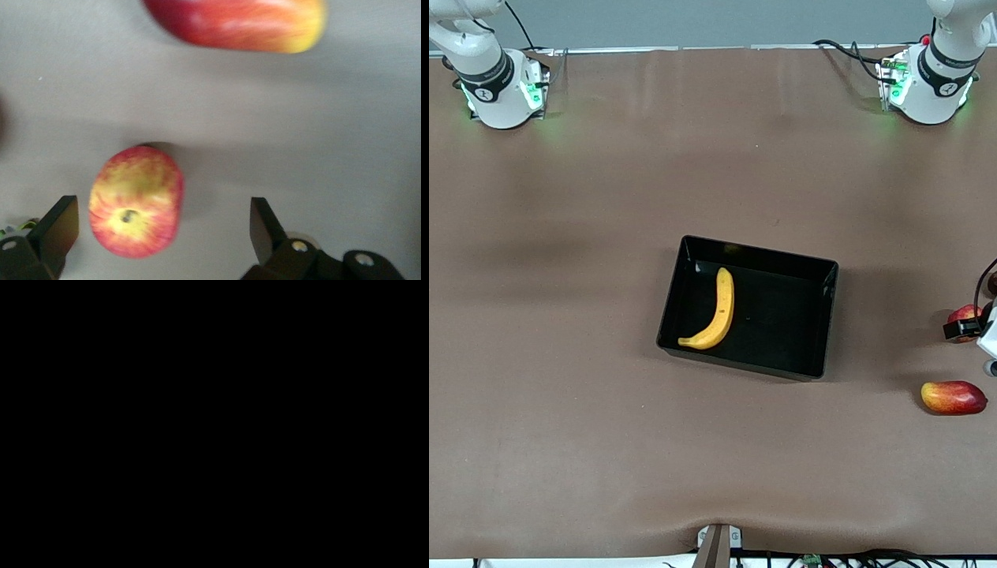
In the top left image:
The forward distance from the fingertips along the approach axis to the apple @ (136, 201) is 2.7 centimeters.
